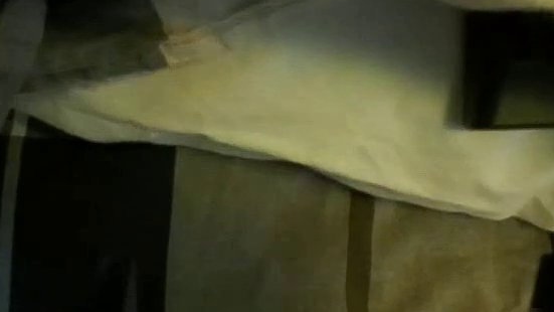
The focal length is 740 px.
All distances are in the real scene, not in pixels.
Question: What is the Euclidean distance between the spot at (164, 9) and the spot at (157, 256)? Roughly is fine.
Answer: ~10 centimetres

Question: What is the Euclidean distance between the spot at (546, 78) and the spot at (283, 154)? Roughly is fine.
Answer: ~9 centimetres

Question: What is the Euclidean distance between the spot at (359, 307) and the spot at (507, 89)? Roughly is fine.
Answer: ~11 centimetres

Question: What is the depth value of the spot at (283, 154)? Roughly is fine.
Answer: ~27 centimetres

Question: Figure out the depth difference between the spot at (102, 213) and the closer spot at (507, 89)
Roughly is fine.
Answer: ~5 centimetres

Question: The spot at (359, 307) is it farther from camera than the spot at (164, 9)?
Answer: yes

